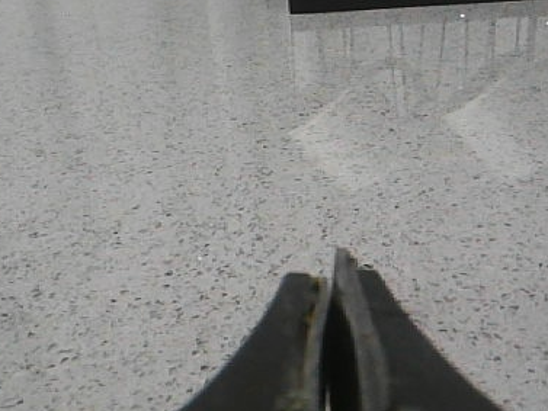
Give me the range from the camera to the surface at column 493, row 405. About 7.7 centimeters
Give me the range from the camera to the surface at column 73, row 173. About 34.4 centimeters
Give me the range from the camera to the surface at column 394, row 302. About 10.5 centimeters
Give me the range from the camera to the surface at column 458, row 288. About 24.3 centimeters
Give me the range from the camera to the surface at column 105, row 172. About 34.3 centimeters
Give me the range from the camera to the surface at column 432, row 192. About 30.1 centimeters
